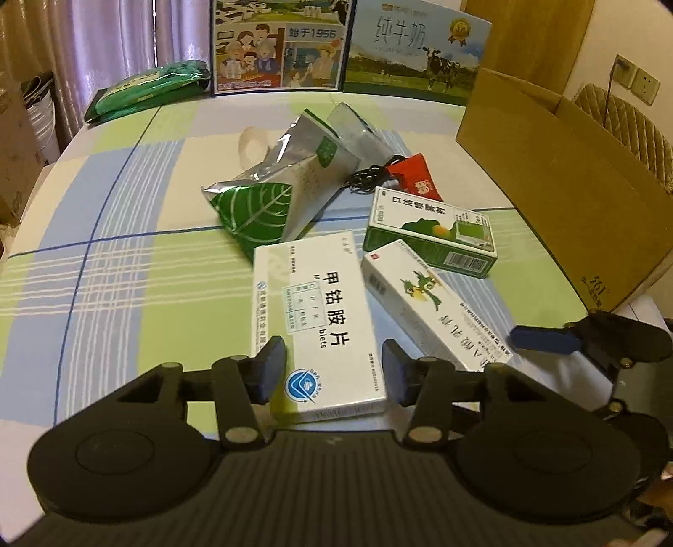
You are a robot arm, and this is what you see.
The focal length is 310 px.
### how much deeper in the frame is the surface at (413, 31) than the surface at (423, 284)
7.8 inches

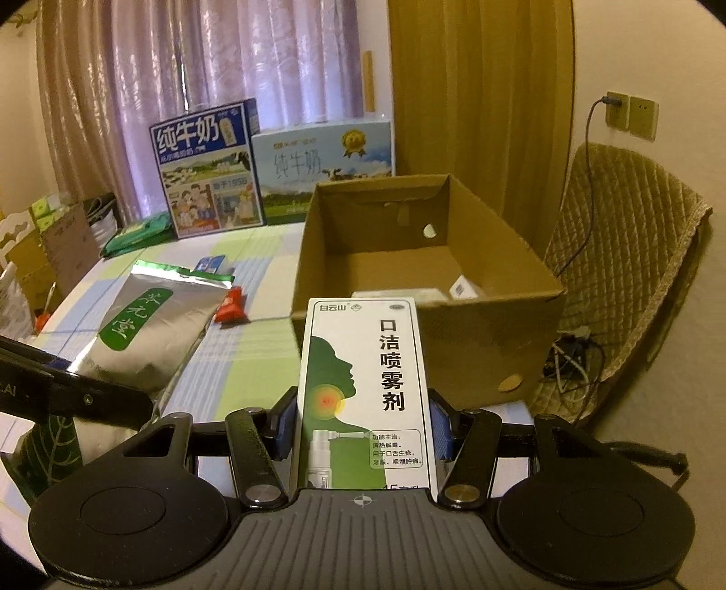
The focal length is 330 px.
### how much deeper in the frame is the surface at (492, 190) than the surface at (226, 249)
7.4 inches

